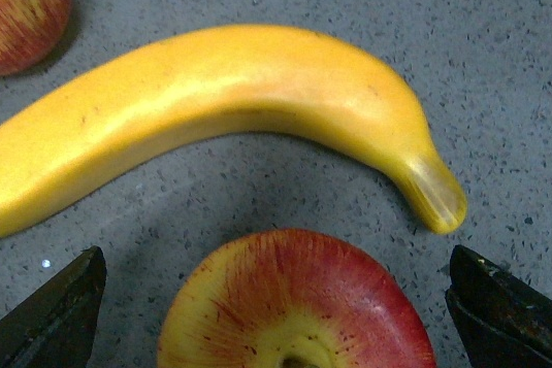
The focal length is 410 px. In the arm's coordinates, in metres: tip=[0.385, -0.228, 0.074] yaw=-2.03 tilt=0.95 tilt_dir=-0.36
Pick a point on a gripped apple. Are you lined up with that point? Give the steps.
Gripped apple: at (289, 318)
Spot straight below the gripper: (269, 253)
Offset right in the image ~ 0.004 m
Offset up in the image ~ -0.016 m
Image right, in the arm's axes = (cos(yaw), sin(yaw)) = (cos(-2.03), sin(-2.03)) = (-0.443, -0.896)
Image up, in the arm's axes = (-sin(yaw), cos(yaw)) = (0.896, -0.443)
Move = offset right * image right + offset up * image up = 0.004 * (-0.443, -0.896) + (-0.016) * (0.896, -0.443) = (-0.016, 0.004) m
Target = tip + move = (0.385, -0.228) + (-0.016, 0.004) = (0.369, -0.224) m
Distance to move = sqrt((-0.016)**2 + 0.004**2) = 0.016 m
Lined up (within 0.02 m)? 0.016 < 0.02, so yes
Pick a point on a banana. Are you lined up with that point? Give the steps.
Banana: at (195, 86)
Spot straight below the gripper: (269, 253)
Offset right in the image ~ -0.024 m
Offset up in the image ~ 0.060 m
Image right, in the arm's axes = (cos(yaw), sin(yaw)) = (cos(-2.03), sin(-2.03)) = (-0.443, -0.896)
Image up, in the arm's axes = (-sin(yaw), cos(yaw)) = (0.896, -0.443)
Move = offset right * image right + offset up * image up = -0.024 * (-0.443, -0.896) + 0.060 * (0.896, -0.443) = (0.064, -0.005) m
Target = tip + move = (0.385, -0.228) + (0.064, -0.005) = (0.449, -0.233) m
Distance to move = sqrt(0.064**2 + (-0.005)**2) = 0.064 m
Lined up (within 0.02 m)? 0.064 >= 0.02, so no
